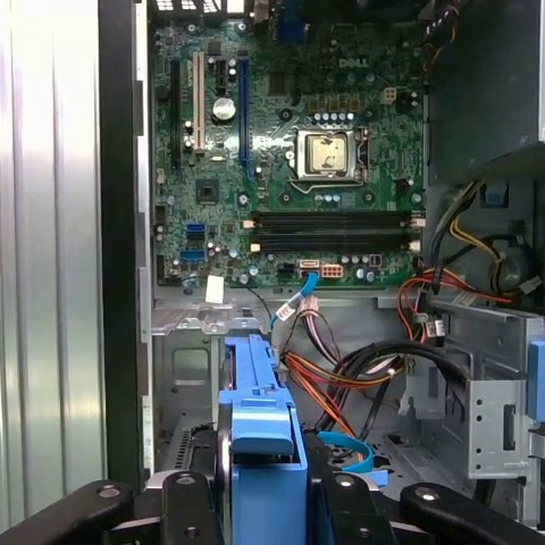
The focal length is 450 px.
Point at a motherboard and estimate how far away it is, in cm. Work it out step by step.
Pixel: (287, 144)
Opposite edges: (288, 42), (288, 285)
Size in the image = 285 − 42 = 243 px
Real size ≈ 22.1 cm
Distance = focal length × real size ÷ size in the image = 450 × 22.1 ÷ 243 = 40.9 cm
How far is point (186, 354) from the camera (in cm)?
43.1
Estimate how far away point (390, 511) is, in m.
0.105
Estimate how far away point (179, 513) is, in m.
0.093
